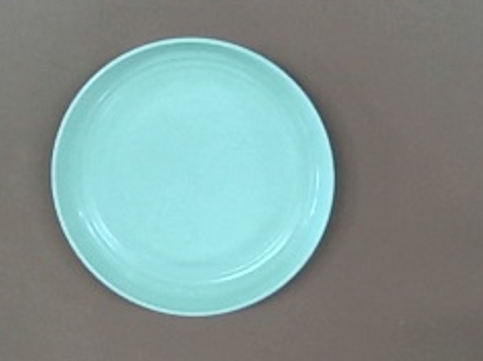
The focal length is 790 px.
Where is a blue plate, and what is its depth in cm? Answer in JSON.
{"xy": [193, 163], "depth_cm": 56.9}
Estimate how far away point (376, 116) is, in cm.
56.0
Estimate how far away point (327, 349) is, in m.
0.599
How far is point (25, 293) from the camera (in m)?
0.601
